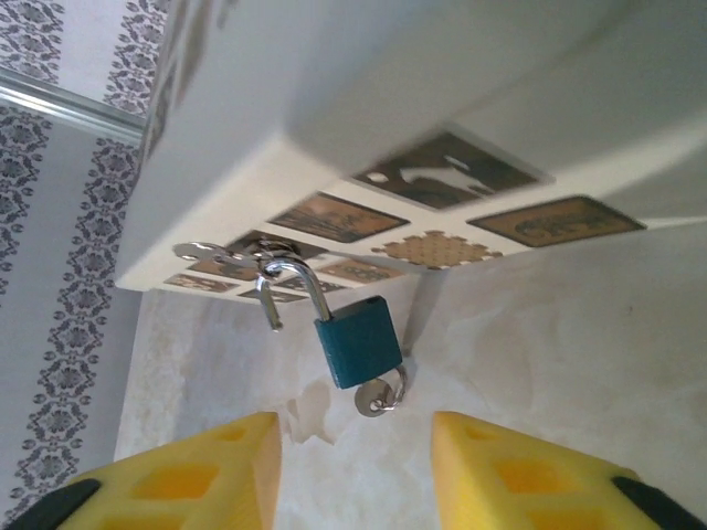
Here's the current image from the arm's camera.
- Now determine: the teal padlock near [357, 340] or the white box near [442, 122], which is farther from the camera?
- The teal padlock
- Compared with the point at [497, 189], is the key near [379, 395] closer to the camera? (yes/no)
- No
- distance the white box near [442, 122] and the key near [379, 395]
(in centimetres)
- 11.8 centimetres
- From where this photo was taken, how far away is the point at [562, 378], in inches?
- 4.2 inches
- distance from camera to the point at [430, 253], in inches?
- 5.1 inches
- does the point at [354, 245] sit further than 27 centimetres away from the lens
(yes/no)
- No
